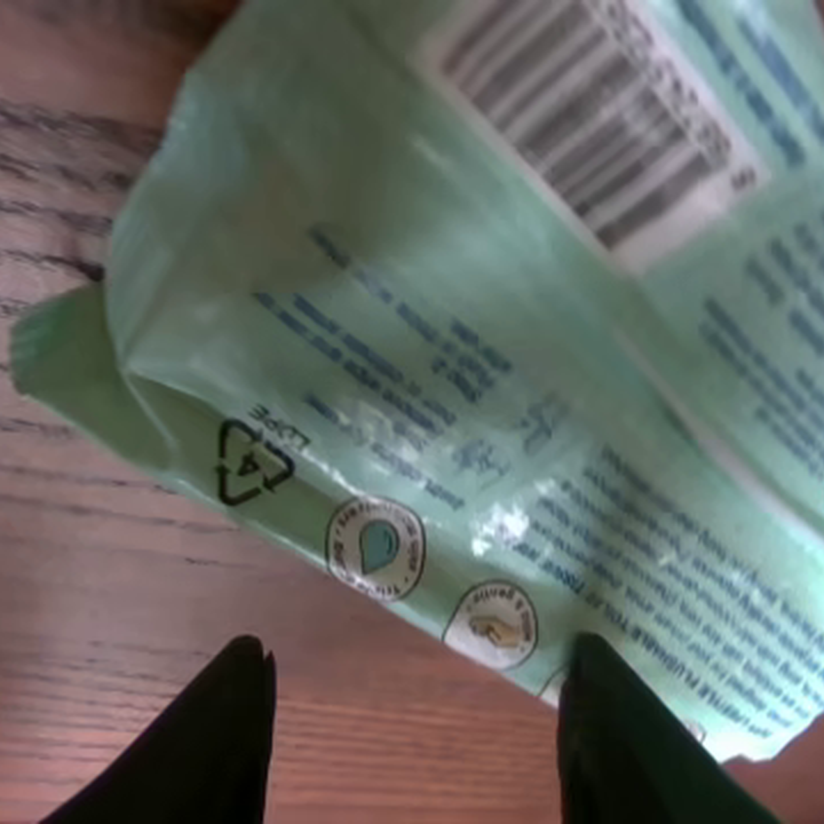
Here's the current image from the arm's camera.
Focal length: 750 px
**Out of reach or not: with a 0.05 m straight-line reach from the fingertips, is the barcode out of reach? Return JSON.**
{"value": true}

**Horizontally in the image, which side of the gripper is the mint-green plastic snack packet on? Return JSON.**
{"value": "right"}

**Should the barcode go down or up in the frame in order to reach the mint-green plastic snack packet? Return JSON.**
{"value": "down"}

